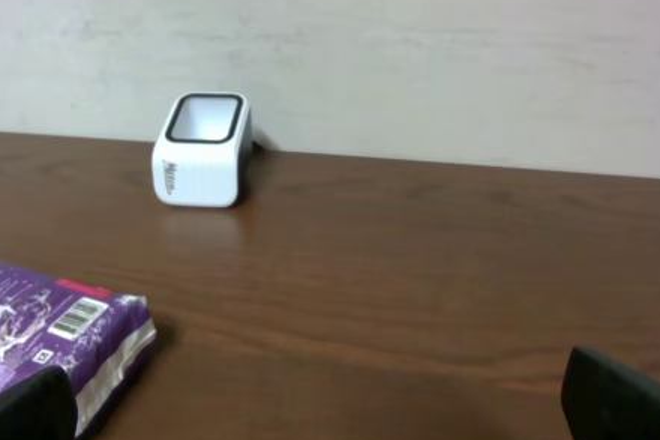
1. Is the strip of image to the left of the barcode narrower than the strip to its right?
yes
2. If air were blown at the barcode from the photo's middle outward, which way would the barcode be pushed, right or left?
left
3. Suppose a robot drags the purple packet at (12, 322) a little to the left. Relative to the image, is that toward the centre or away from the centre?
away from the centre
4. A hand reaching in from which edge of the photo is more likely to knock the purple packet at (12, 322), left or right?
left
